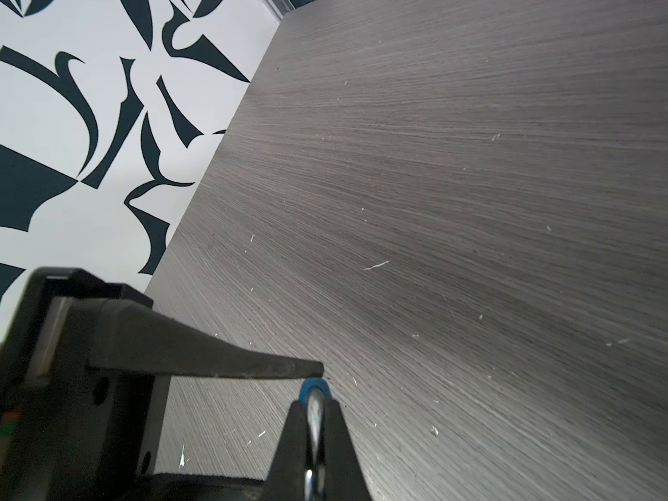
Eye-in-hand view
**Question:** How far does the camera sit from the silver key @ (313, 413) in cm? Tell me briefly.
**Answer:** Estimated at 8.3 centimetres.

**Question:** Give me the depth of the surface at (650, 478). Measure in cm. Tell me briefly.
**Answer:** 12.9 centimetres, roughly.

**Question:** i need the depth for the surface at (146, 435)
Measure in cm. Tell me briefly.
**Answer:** 11.5 centimetres or so.

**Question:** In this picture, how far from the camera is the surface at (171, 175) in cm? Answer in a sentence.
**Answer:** It's roughly 55.0 centimetres from the lens.

